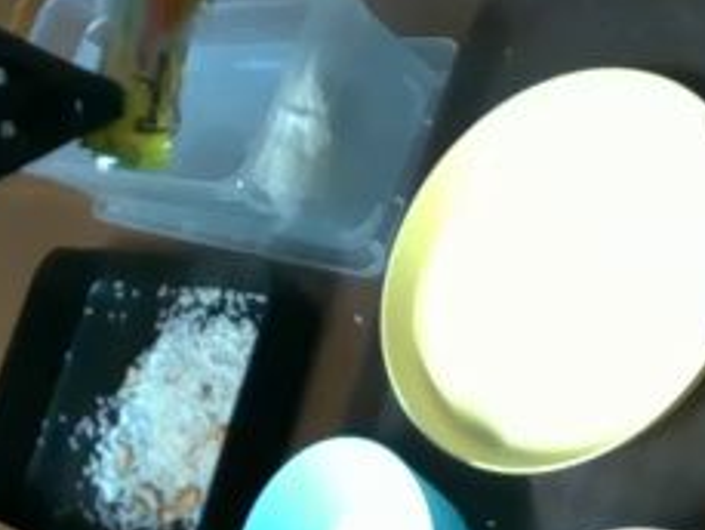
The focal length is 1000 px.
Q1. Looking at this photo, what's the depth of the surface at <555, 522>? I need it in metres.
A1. ~0.398 m

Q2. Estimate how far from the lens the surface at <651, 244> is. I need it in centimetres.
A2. ~41.5 cm

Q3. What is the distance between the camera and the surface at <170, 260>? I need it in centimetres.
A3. ~65.5 cm

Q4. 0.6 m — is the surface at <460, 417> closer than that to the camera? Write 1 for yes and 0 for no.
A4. 1

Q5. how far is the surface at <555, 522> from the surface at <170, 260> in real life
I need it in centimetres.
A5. ~34.3 cm

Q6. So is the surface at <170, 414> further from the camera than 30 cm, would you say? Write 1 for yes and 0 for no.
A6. 1

